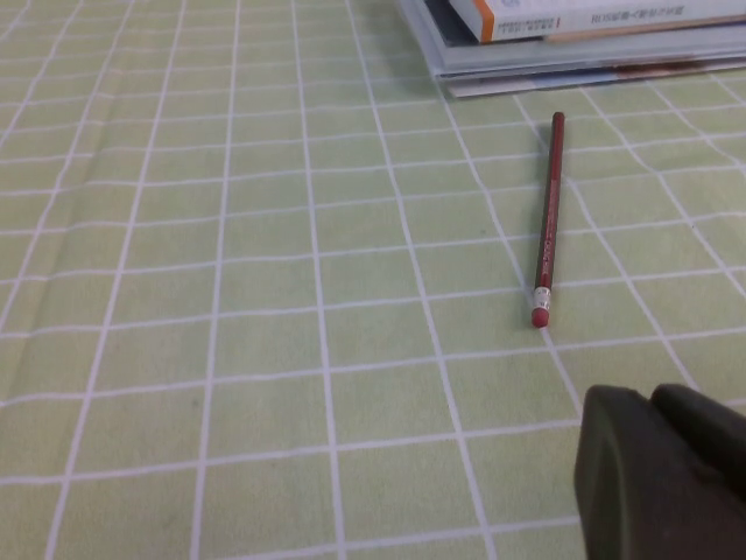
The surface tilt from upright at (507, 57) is 7 degrees.
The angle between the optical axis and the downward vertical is 50 degrees.
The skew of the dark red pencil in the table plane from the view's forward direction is 15 degrees.
